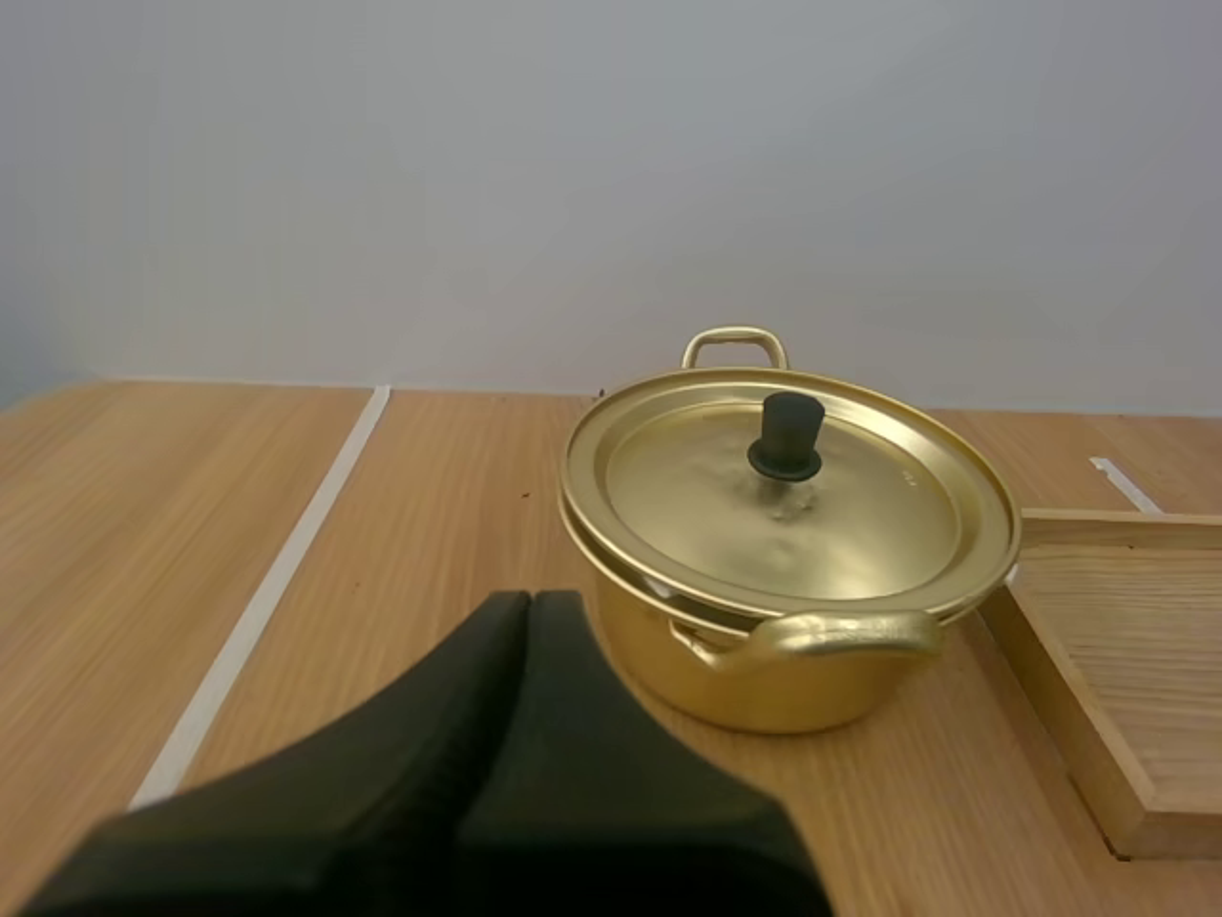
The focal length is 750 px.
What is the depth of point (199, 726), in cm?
26.1
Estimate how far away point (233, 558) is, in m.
0.340
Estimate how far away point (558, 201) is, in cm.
42.9
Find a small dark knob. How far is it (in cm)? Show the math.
Position in the image: (783, 453)
Endpoints: (784, 480), (788, 392)
Apparent size = √((788 − 784)² + (480 − 392)²) = 88 px
Physical size ≈ 3.2 cm
Distance from the camera = focal length × physical size ÷ apparent size = 750 × 3.2 ÷ 88 = 27.3 cm
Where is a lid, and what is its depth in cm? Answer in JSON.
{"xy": [829, 497], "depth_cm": 26.9}
